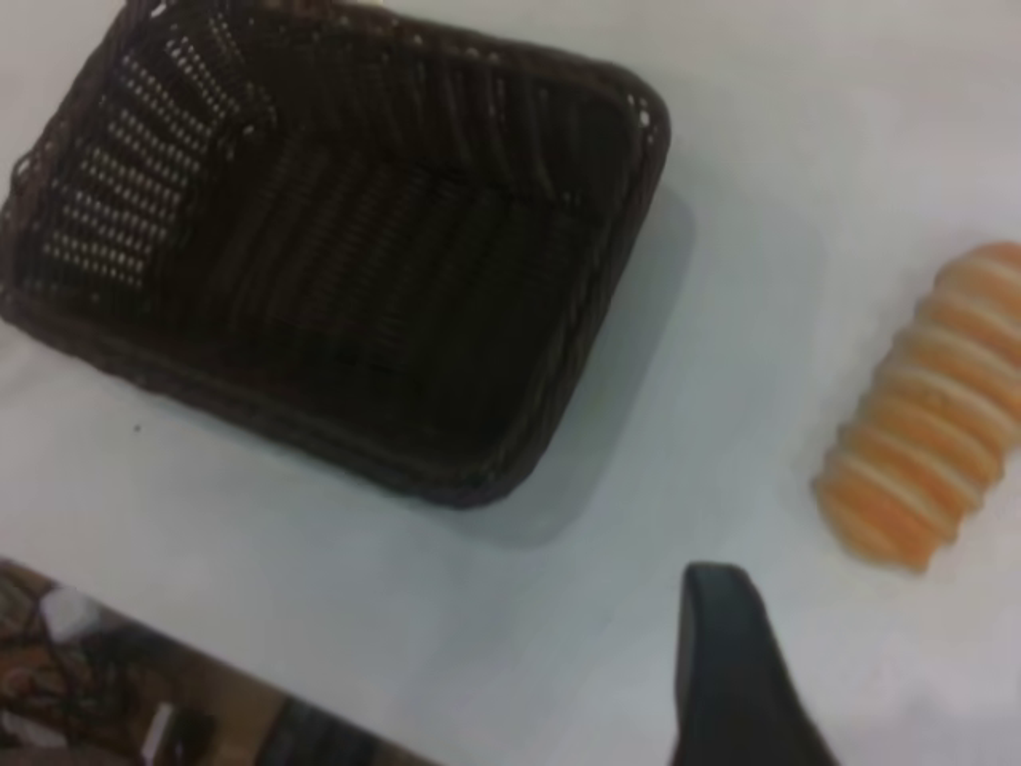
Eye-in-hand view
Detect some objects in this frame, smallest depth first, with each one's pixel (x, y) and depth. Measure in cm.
1. bread loaf: [937, 426]; 39.2 cm
2. dark brown wicker basket: [388, 248]; 53.2 cm

